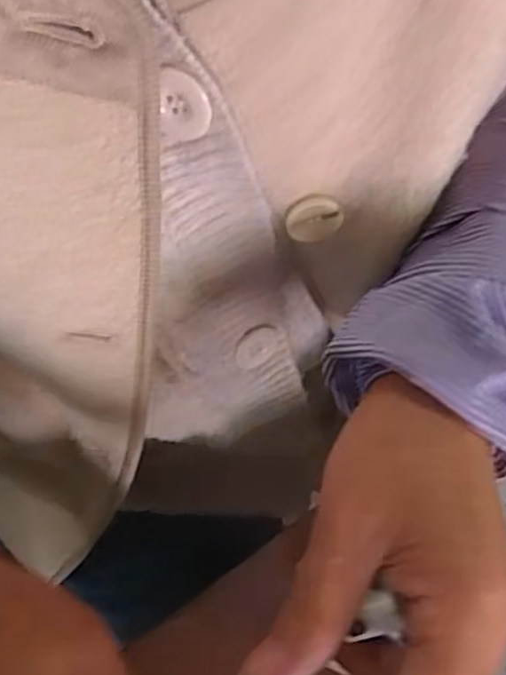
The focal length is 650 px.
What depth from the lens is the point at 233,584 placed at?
31.2 cm

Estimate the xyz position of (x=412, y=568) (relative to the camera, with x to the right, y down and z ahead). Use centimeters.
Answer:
(4.7, 7.2, 19.4)

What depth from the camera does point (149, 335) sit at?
0.26 metres

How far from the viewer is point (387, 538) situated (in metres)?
0.20

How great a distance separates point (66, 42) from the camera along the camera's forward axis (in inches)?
8.21

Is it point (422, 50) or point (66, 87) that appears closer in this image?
point (66, 87)

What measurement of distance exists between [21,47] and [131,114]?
3.8 cm

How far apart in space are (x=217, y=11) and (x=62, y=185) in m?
0.07

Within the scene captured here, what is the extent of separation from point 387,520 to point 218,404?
0.486ft

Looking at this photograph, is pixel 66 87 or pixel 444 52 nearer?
pixel 66 87

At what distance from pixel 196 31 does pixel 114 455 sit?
194 mm

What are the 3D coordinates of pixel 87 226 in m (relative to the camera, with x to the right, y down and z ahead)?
(-0.059, -0.036, 0.229)

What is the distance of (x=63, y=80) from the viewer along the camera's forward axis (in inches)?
8.23

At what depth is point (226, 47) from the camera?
0.22 metres

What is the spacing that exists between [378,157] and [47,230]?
12.4 cm

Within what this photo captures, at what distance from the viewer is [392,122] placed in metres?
0.25

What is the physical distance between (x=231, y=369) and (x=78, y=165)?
14.2 cm

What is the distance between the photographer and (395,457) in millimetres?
212

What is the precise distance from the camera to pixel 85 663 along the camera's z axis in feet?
0.65

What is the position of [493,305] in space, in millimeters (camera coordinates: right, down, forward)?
(82, -8, 241)
